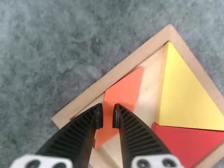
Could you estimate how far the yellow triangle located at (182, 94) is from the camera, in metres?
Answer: 0.137
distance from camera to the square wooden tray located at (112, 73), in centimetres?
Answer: 12.8
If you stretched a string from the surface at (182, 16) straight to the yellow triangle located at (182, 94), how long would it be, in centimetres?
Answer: 6.8
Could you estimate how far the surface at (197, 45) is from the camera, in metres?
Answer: 0.140
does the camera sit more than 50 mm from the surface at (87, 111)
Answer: yes
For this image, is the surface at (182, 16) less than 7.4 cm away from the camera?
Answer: no
